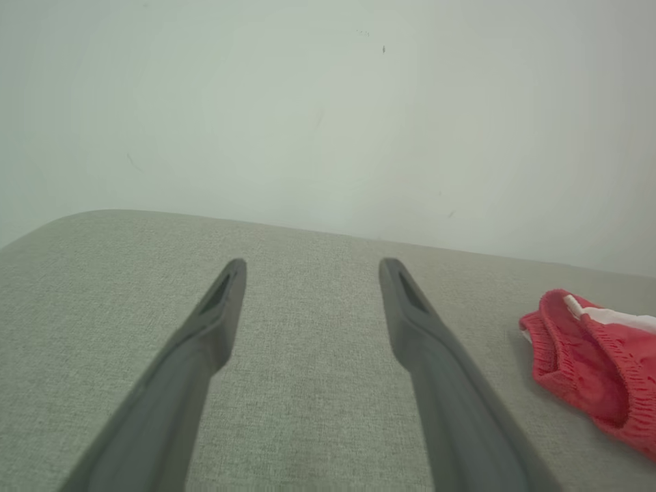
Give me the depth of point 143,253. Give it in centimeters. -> Looks like 34.2 centimeters.
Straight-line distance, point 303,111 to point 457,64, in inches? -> Approximately 9.9 inches.
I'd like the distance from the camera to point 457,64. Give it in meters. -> About 0.537 meters.
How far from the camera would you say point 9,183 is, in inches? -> It's 22.9 inches away.
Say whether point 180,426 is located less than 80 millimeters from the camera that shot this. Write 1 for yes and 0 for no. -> 1
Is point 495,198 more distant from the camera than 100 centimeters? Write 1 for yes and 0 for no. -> 0
